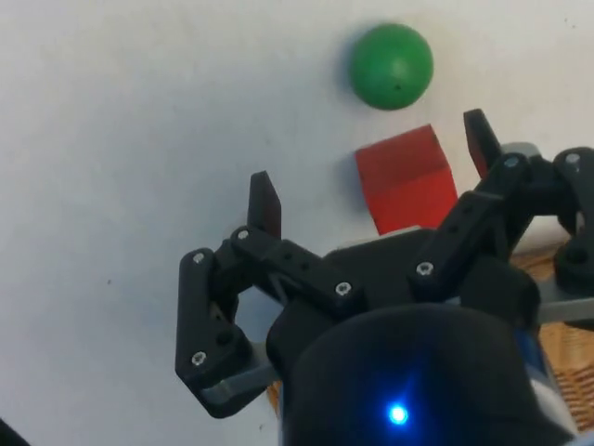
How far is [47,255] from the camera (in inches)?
15.85

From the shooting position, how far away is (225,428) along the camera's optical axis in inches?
21.65

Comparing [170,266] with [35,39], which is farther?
[170,266]

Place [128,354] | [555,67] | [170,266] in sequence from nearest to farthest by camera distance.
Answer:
[555,67], [170,266], [128,354]

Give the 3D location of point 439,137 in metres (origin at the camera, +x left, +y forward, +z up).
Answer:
(-0.088, 0.355, 0.059)

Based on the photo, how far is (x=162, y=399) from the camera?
20.30 inches

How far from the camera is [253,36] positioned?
1.018 ft

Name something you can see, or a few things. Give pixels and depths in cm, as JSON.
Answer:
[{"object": "green ball", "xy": [390, 66], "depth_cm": 28.0}, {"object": "red cube", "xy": [407, 186], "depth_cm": 31.5}, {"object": "empty wicker basket", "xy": [567, 371], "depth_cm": 48.3}]

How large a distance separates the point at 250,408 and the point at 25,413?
0.205m

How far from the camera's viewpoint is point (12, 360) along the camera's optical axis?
0.474m

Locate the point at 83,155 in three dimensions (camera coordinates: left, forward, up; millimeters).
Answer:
(134, 353, 48)

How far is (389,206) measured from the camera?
0.324 meters

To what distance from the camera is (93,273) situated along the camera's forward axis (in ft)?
1.362

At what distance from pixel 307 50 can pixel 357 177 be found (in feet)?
0.300

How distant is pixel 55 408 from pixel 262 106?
0.358m

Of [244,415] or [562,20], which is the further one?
[244,415]

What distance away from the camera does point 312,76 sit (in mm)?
326

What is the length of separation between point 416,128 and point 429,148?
25 mm
